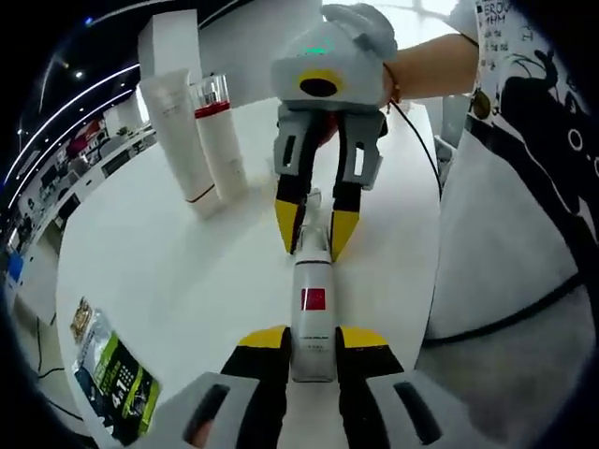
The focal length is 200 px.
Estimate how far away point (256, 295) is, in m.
0.155
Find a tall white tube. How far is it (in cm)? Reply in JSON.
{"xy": [178, 131], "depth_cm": 14.8}
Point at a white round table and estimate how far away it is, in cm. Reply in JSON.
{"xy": [168, 272], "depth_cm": 17.2}
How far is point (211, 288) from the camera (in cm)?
16.0
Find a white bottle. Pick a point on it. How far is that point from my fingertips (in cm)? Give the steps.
Where the fingertips would meet: at (304, 311), depth ≈ 12.4 cm
White bottle: at (312, 313), depth ≈ 11.4 cm
Forward = object depth - fingertip depth = 11.4 - 12.4 = -1.0 cm
Right of the fingertips ≈ 0.5 cm
Down from the fingertips ≈ -0.3 cm
Distance = √(forward² + right² + down²) = √((-1.0)² + 0.5² + (-0.3)²) = 1.2 cm
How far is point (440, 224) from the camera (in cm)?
19.8
